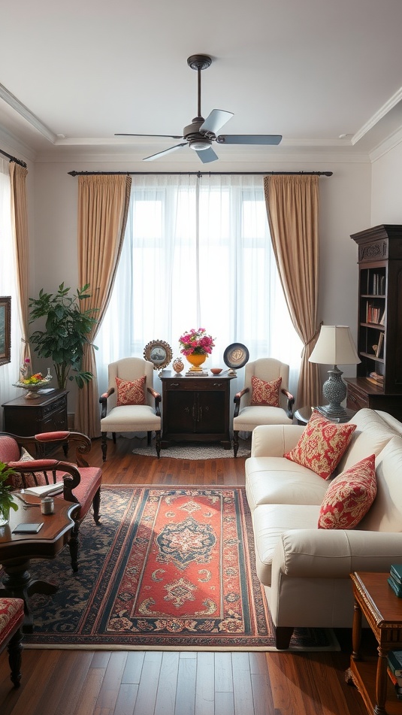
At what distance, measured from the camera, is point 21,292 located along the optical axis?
234 inches

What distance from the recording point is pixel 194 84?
454 cm

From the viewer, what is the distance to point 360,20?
3444 mm

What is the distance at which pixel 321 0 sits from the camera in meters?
3.22

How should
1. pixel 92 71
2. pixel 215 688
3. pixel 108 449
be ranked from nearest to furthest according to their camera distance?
pixel 215 688 < pixel 92 71 < pixel 108 449

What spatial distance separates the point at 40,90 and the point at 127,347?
2.94 metres

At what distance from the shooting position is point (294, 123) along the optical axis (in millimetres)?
5609

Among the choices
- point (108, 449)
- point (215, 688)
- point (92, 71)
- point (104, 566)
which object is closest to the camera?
point (215, 688)

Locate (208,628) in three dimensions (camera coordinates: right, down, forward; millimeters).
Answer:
(38, 1386, 2997)

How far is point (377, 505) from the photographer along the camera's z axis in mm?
2906

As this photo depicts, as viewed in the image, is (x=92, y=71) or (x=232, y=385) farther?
(x=232, y=385)

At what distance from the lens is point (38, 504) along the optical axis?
338cm

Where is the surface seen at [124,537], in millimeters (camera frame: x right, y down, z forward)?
(-536, 1256, 4086)

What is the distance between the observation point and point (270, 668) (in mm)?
2655

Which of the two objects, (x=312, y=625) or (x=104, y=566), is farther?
(x=104, y=566)

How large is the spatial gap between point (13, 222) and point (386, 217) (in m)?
3.79

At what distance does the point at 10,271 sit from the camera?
582 cm

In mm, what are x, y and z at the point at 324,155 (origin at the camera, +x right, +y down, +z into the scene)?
(1388, -2263, 6541)

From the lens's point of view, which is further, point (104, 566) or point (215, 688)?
point (104, 566)

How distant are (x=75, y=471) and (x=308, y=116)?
3.85 metres

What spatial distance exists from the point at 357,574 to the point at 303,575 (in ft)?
0.84

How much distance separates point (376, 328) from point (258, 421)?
1495mm

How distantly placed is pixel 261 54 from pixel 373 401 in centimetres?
303
